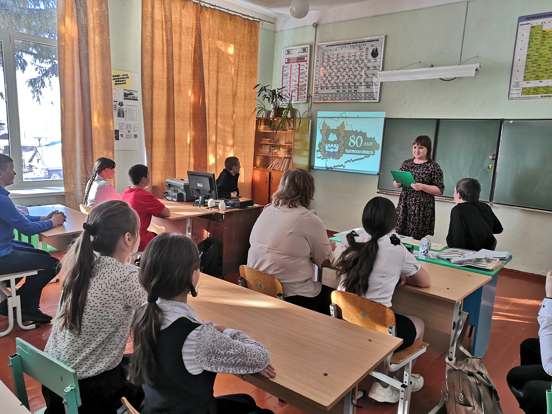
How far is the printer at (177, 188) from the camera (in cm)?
461.7
